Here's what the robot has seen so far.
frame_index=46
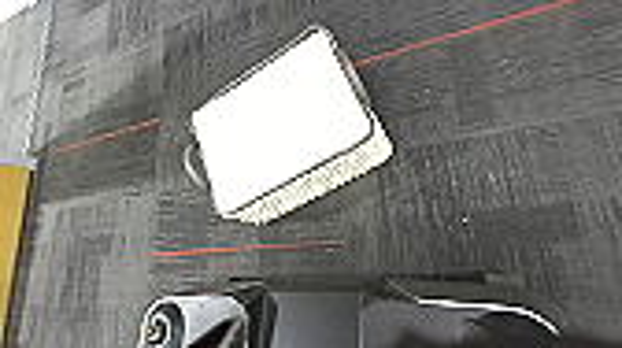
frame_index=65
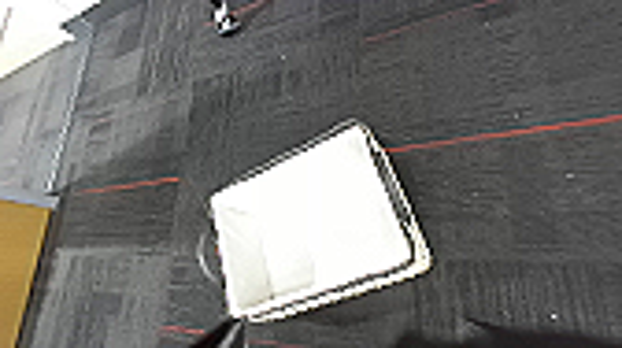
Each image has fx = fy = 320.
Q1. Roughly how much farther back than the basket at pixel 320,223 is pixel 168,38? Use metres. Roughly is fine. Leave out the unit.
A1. 0.56

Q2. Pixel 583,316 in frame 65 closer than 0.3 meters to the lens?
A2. Nope

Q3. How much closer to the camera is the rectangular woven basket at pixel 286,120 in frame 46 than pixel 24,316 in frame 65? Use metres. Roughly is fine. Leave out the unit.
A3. 0.59

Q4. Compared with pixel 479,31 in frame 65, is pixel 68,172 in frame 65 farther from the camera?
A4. Yep

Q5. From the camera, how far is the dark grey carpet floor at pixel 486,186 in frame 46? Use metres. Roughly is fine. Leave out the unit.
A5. 0.65

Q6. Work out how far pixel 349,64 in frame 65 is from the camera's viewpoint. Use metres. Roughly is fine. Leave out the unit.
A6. 0.87

